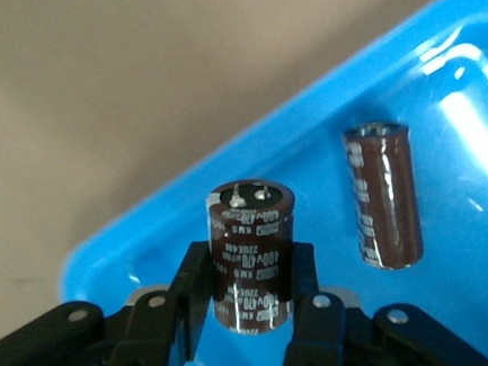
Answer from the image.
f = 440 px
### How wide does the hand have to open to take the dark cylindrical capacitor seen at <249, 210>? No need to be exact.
3 cm wide.

